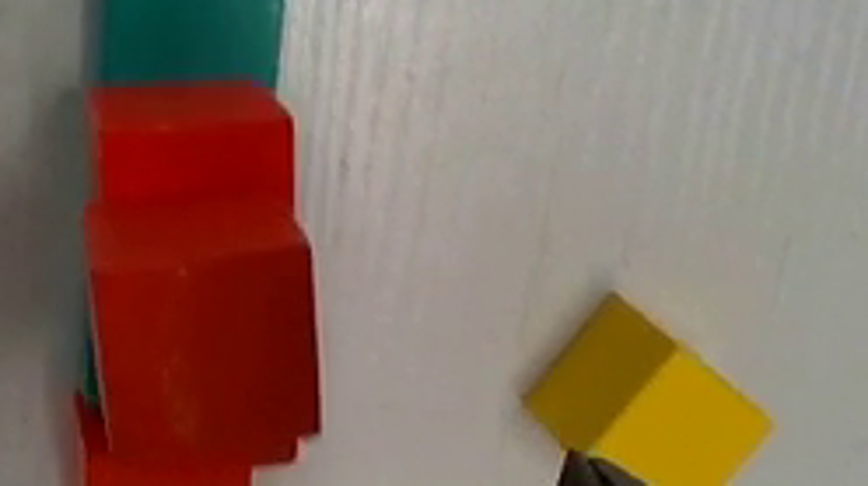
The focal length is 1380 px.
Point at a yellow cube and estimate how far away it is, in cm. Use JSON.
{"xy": [628, 400], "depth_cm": 21.7}
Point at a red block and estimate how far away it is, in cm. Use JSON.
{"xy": [201, 284], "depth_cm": 15.4}
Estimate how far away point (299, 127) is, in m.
0.213
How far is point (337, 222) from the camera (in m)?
0.220
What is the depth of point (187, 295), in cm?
15.4
